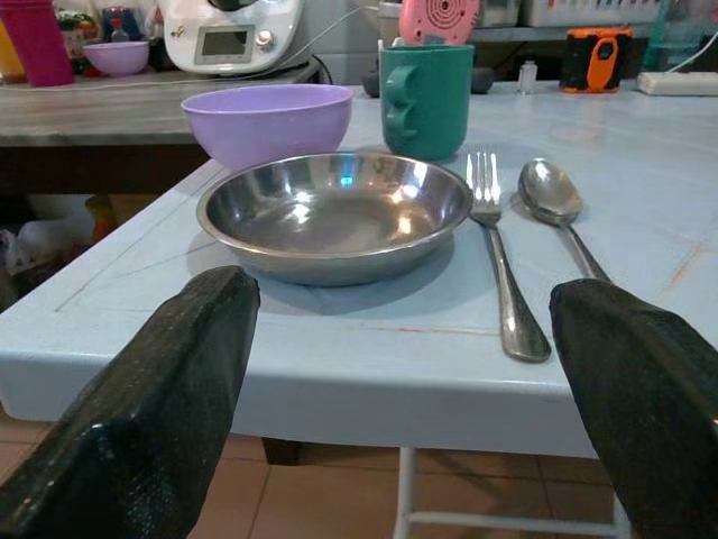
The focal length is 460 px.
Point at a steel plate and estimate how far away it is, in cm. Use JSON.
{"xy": [336, 212], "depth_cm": 30.9}
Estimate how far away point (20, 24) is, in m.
0.874
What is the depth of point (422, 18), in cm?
73.1
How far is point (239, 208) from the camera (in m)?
0.289
